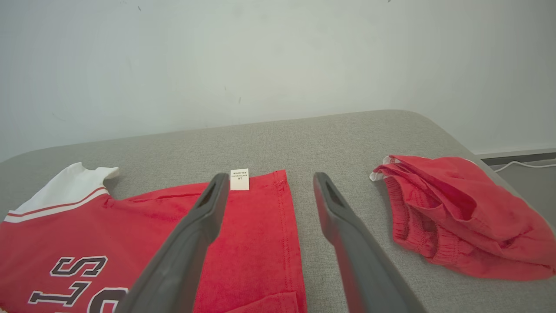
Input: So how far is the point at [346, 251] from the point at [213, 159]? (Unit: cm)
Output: 31.5
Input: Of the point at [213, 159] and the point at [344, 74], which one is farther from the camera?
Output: point at [344, 74]
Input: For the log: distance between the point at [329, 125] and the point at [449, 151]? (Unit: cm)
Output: 20.3
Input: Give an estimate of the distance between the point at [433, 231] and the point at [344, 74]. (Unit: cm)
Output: 44.1
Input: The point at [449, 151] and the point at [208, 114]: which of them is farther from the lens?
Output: point at [208, 114]
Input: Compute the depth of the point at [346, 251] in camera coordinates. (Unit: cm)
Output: 6.9
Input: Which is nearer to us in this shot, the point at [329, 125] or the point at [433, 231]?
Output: point at [433, 231]
